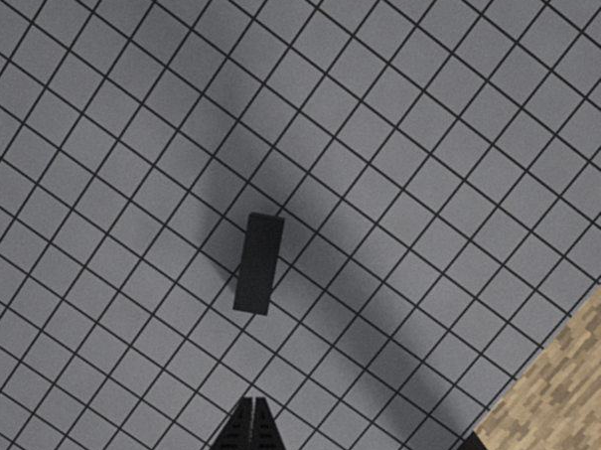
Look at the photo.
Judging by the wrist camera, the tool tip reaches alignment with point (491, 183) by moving up.
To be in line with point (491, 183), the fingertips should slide 20.4 cm to the right.
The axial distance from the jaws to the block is 18.7 cm.
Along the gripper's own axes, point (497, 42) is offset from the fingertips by 20.1 cm to the right, 20.0 cm up and 22.4 cm forward.
